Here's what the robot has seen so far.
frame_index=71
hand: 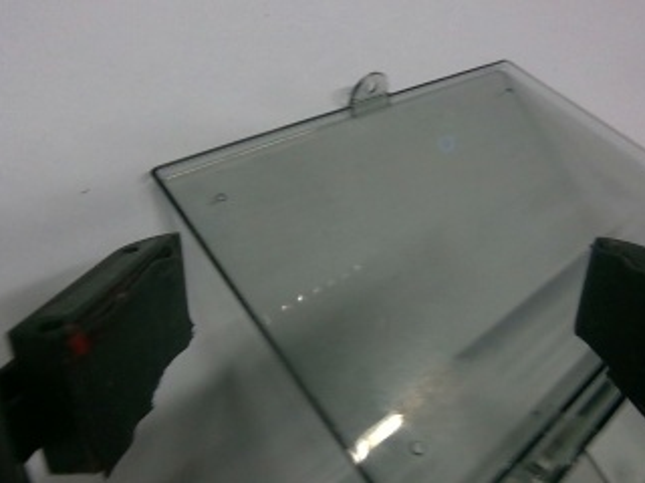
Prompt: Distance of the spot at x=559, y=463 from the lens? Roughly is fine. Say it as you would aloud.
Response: fourteen centimetres

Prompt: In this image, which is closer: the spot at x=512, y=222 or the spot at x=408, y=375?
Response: the spot at x=408, y=375

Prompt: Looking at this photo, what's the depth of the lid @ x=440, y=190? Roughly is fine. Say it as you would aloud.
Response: eighteen centimetres

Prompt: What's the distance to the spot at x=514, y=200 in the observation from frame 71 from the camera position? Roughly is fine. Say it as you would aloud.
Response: nineteen centimetres

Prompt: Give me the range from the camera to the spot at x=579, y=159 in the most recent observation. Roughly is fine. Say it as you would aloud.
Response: twenty-one centimetres

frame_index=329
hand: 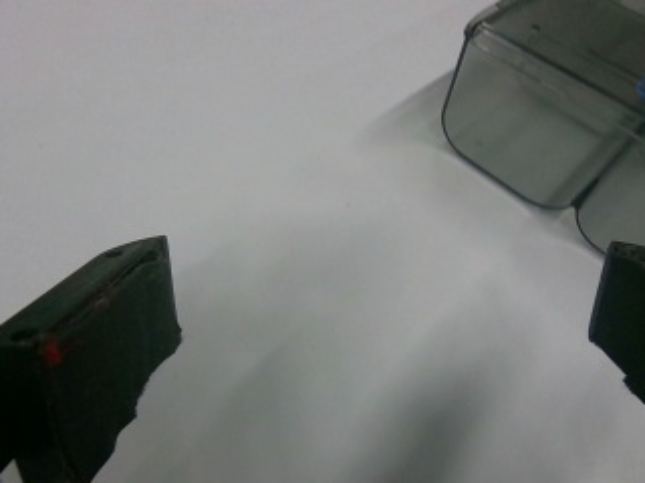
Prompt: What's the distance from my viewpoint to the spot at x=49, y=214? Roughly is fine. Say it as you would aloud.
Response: fifteen centimetres

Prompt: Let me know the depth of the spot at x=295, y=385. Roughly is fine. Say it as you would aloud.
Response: twelve centimetres

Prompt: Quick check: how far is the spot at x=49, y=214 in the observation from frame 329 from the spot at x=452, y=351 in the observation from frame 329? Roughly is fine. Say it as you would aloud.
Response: fourteen centimetres

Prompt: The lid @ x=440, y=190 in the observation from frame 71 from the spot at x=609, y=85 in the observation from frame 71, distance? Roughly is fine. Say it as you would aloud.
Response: sixteen centimetres

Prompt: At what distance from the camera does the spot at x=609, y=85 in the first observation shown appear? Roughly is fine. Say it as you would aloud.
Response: twenty-five centimetres

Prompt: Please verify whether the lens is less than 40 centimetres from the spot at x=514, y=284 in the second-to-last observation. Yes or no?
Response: yes

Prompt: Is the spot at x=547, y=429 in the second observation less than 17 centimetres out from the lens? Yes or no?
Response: yes

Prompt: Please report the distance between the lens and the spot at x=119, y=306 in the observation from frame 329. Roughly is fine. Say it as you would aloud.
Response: seven centimetres

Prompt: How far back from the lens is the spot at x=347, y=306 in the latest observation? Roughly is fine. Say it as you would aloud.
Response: fourteen centimetres

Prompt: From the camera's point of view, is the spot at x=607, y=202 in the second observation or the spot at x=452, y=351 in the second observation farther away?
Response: the spot at x=607, y=202 in the second observation

